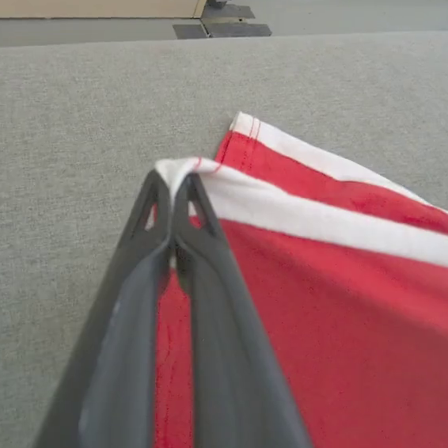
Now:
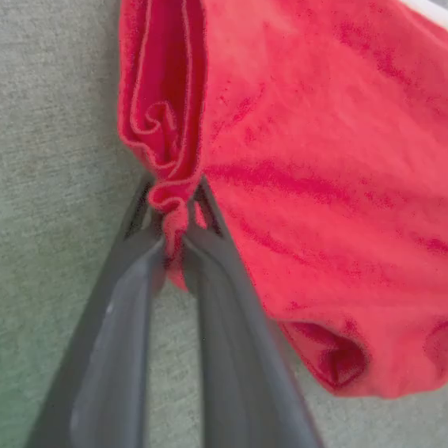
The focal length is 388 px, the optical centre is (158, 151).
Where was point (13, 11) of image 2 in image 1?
[106, 243]
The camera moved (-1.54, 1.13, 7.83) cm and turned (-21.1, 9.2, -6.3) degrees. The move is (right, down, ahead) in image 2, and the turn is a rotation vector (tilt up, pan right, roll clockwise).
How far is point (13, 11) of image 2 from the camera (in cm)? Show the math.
Same point in image 1: (106, 243)
Lens distortion: small
Without the rotation = (106, 243) rotated by (21.1, -9.2, 6.3) degrees = (39, 89)
Disparity in y = 89 - 11 = 78 px
Pixels from centre = 89 - 151 = -62 px
Depth = (focal length * move down - pixels from centre * move ahead) / disparity = (388 * 1.13 - (-62) * 7.83) / 78 = (438.44 - (-485.46)) / 78 = 923.9 / 78 = 11.8 cm
